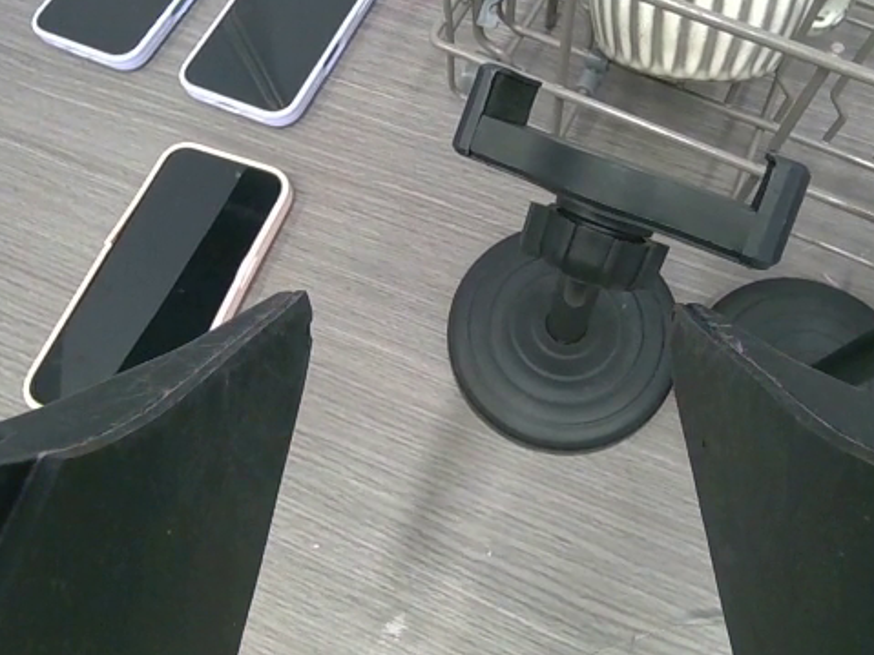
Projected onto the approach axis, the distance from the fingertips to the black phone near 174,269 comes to 0.129 meters.
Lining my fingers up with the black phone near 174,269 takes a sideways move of 0.159 meters left.
